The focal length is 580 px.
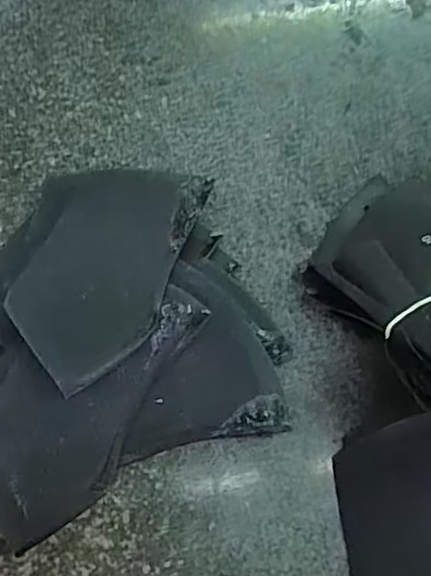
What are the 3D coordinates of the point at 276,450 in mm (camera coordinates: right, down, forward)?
(29, 79, 278)

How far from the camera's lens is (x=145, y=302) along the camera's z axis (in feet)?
0.87

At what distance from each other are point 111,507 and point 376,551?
0.399 feet

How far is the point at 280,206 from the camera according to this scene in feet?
1.06

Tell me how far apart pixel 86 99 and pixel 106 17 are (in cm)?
5.6

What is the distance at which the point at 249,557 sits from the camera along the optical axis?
26.0 centimetres

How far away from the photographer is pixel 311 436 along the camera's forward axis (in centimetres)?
28.2

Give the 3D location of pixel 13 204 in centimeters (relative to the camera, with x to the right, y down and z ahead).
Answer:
(-10.9, -4.4, 30.7)

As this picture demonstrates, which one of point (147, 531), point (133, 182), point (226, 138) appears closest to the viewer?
point (147, 531)

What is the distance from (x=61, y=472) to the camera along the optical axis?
244 mm

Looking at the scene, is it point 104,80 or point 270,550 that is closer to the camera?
point 270,550

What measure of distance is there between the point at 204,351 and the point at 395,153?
0.531 feet

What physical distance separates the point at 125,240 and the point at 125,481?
0.376 ft

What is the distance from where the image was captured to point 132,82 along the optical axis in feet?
1.12

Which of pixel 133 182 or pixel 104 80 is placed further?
pixel 104 80

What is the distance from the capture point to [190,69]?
1.134 feet

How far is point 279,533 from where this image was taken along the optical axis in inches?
10.43

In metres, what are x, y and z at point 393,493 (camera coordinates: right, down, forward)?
(0.079, 0.093, 0.262)

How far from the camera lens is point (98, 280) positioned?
26.7 centimetres

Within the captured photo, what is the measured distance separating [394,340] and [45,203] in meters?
0.18

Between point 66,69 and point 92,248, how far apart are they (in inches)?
5.06

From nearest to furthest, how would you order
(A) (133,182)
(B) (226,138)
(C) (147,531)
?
(C) (147,531), (A) (133,182), (B) (226,138)
